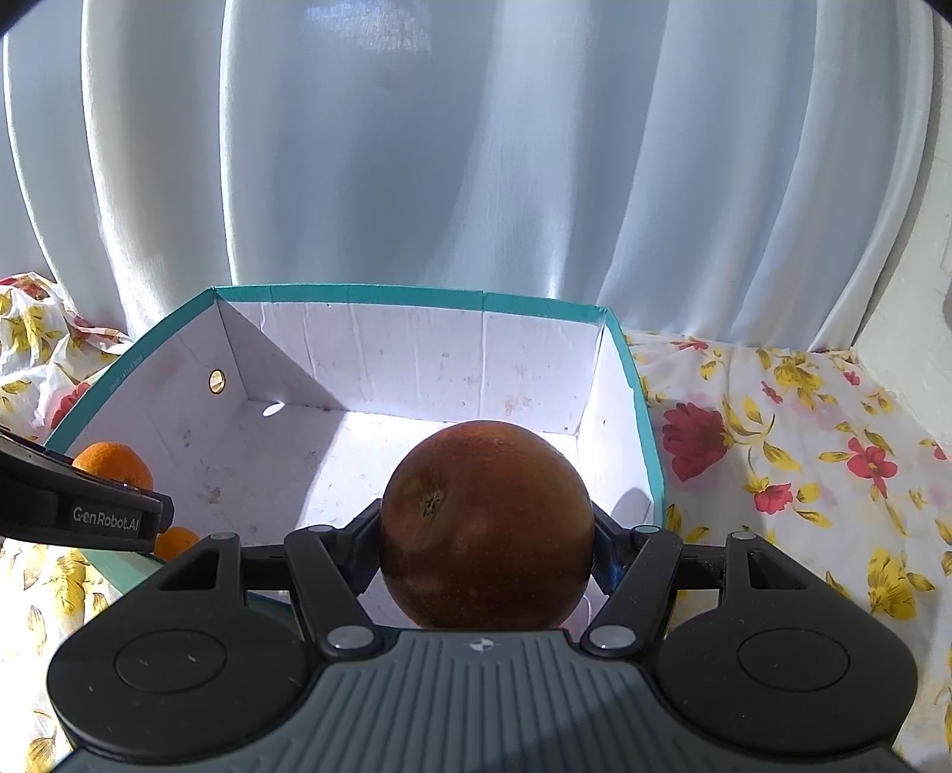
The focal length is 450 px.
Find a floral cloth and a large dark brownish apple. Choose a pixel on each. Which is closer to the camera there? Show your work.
Floral cloth: at (788, 446), depth ≈ 31.4 cm
Large dark brownish apple: at (487, 524), depth ≈ 9.4 cm
Depths: 9.4 < 31.4
Closer to the camera: large dark brownish apple
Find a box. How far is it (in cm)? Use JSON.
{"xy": [269, 406], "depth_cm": 34.0}
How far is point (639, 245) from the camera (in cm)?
37.1
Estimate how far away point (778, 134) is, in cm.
27.8
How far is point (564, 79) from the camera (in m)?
0.272
